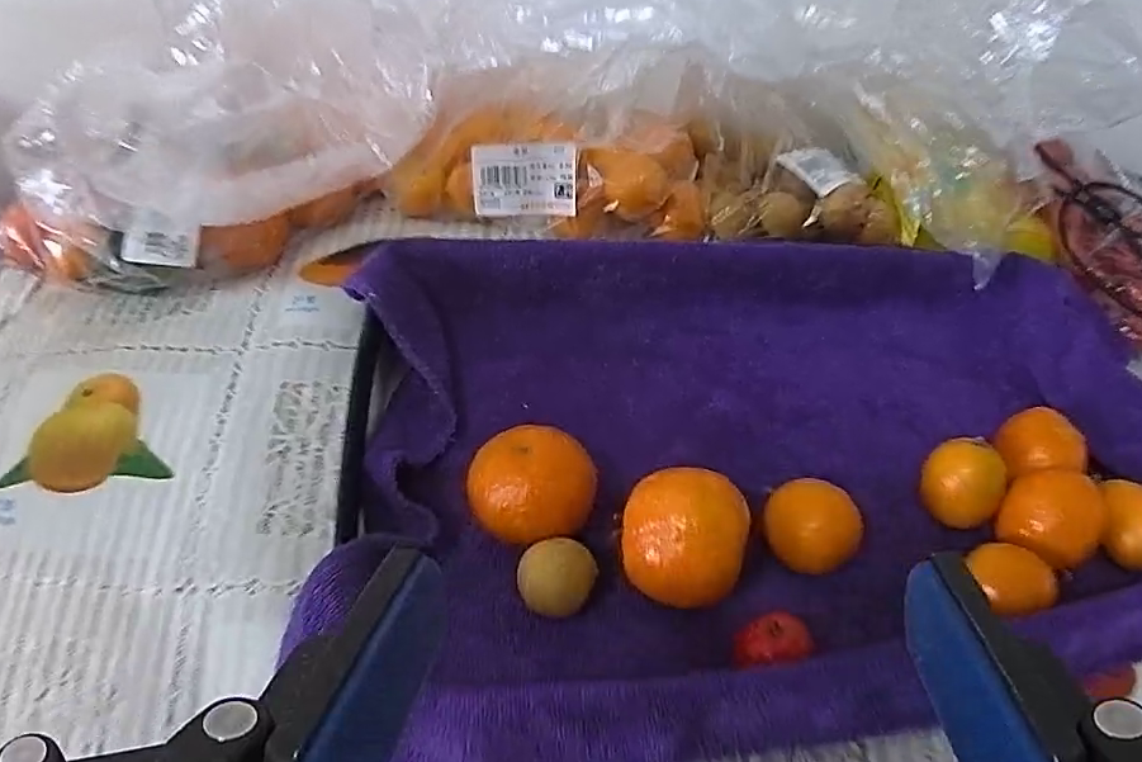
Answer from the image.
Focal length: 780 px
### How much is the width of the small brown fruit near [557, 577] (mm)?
roughly 25 mm

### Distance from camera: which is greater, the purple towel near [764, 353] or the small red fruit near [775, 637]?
the purple towel

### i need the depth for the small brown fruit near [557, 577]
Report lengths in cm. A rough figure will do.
roughly 23 cm

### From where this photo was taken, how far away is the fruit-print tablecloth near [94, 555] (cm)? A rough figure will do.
roughly 22 cm

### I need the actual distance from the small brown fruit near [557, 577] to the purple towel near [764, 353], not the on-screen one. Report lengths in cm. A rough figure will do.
roughly 16 cm

